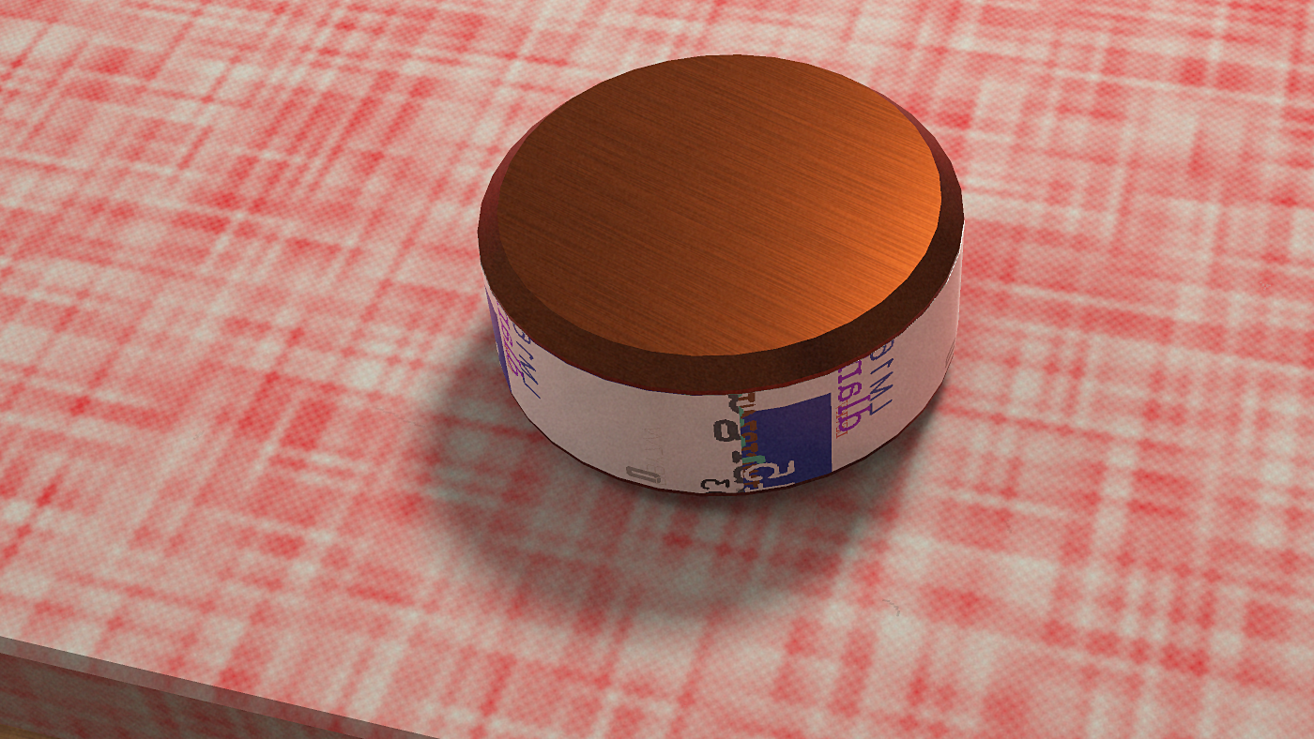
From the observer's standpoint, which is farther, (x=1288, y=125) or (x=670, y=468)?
(x=1288, y=125)

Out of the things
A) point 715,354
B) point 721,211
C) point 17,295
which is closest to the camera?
point 715,354

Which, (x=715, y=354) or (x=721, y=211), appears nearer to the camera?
(x=715, y=354)

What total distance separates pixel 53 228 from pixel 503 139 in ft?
0.308

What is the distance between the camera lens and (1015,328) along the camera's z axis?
1.164ft

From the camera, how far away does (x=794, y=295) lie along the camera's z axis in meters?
0.315

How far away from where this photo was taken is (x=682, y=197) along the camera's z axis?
1.094 feet

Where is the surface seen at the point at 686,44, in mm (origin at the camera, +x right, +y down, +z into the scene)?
(6, -71, 419)

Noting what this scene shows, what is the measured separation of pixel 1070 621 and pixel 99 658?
0.160 meters

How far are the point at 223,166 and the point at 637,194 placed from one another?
4.36 inches

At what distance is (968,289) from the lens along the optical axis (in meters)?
0.362

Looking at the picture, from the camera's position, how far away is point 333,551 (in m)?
0.331

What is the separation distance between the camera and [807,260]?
321mm

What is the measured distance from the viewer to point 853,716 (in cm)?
30.1

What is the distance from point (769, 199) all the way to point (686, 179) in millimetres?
16

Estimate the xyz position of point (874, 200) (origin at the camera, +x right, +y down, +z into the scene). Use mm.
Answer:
(37, -29, 330)

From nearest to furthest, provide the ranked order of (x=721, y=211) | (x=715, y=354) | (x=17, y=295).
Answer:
(x=715, y=354) < (x=721, y=211) < (x=17, y=295)

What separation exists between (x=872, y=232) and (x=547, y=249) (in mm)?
55

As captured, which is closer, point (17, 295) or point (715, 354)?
point (715, 354)

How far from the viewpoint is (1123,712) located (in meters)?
0.298

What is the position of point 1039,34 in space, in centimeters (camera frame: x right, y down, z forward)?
(8.2, -7.2, 41.2)

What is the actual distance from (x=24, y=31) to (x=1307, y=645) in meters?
0.307

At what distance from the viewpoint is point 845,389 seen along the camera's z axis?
0.315 metres
